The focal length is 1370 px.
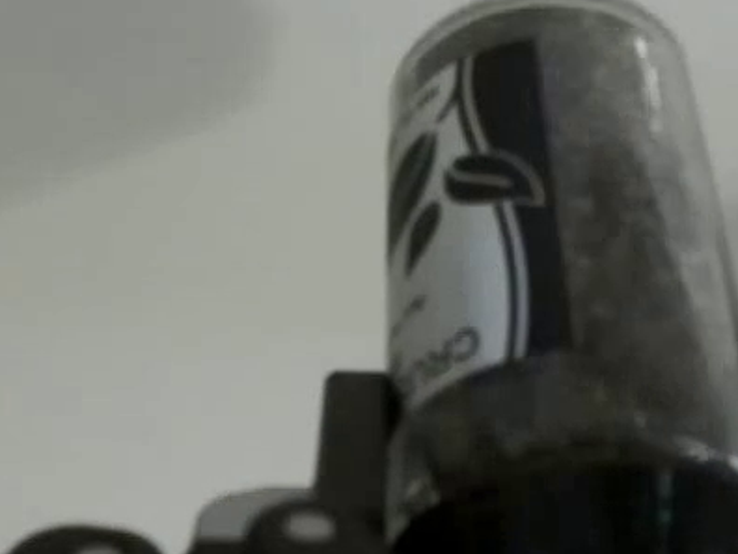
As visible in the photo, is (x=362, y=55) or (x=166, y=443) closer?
(x=362, y=55)

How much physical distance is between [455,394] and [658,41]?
69mm

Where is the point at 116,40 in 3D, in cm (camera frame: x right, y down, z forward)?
(-4.6, -4.3, 24.5)

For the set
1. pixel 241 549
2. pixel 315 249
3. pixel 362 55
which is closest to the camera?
pixel 241 549

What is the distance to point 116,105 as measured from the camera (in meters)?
0.255

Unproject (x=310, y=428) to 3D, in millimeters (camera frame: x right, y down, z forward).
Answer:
(-14, 36, 327)

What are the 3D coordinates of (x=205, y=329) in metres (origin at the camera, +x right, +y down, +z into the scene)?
(-0.036, 0.012, 0.300)

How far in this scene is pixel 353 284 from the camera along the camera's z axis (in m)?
0.294

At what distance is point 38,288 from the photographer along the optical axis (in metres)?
0.288

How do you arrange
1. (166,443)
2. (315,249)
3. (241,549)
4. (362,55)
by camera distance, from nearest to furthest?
(241,549) → (362,55) → (315,249) → (166,443)

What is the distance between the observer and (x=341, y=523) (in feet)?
0.410

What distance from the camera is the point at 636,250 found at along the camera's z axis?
156 millimetres

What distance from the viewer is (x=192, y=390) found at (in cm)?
31.4

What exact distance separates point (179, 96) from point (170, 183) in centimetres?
2.1

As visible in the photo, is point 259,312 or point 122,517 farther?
point 122,517

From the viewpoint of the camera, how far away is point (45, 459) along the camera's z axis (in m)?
0.328

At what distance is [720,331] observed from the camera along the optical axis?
15.4 cm

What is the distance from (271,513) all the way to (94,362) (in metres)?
0.186

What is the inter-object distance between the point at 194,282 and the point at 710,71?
112 millimetres

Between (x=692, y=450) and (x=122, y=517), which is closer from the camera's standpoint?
(x=692, y=450)

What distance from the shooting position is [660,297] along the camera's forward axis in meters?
0.152

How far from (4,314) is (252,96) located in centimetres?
7.9

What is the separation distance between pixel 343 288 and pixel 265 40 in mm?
66
